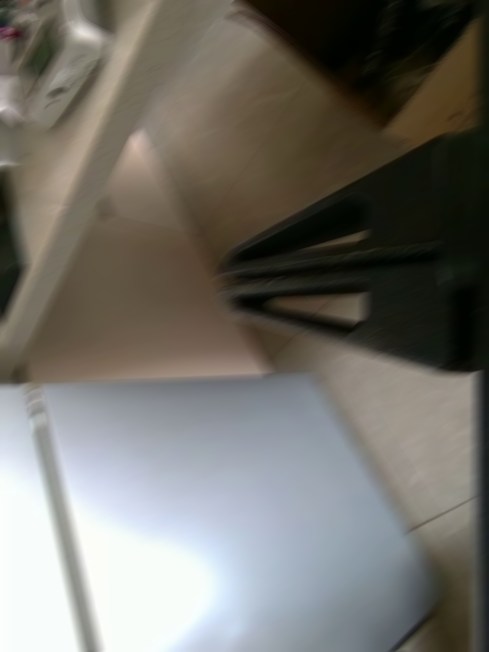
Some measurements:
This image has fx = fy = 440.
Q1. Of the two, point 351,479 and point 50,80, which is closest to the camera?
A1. point 50,80

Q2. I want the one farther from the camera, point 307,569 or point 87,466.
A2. point 307,569

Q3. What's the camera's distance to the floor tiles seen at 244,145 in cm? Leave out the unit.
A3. 141.4

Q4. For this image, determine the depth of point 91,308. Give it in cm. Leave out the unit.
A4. 99.2

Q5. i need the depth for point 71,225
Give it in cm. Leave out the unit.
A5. 56.4

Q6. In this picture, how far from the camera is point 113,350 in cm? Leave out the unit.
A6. 95.3

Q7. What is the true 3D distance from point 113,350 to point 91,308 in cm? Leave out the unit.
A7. 11.8

